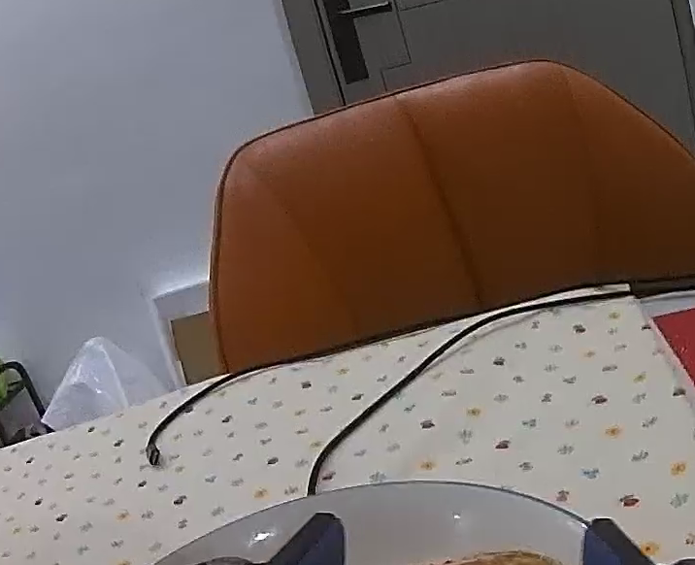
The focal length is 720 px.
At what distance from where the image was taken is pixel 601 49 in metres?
1.520

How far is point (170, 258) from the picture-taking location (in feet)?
5.860

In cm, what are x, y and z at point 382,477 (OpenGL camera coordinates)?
(1.6, -9.2, -33.6)

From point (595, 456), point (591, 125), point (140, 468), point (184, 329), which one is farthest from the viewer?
point (184, 329)

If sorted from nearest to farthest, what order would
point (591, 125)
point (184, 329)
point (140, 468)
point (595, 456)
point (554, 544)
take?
point (554, 544) → point (595, 456) → point (140, 468) → point (591, 125) → point (184, 329)

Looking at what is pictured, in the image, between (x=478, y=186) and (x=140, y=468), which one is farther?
(x=478, y=186)

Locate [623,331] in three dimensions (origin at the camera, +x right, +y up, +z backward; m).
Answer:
(0.162, -0.027, -0.406)

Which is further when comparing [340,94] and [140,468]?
[340,94]

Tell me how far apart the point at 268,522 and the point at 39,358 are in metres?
1.848

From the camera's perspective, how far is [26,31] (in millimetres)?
1654

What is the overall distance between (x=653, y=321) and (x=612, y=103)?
31.9cm

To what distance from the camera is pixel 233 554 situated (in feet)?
0.857

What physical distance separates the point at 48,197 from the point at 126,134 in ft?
0.923

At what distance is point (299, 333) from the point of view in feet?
1.876

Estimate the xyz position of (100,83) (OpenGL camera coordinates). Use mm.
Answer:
(-617, 495, -1675)

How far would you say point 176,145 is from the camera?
170.2 centimetres

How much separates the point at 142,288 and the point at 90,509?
146.4 cm

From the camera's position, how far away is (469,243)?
0.667 meters

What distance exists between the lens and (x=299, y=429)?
0.421 m

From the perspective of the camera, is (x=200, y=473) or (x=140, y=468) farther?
(x=140, y=468)

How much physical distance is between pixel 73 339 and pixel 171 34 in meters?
0.836

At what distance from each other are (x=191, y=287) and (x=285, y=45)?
0.624m

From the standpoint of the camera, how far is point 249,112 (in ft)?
5.458
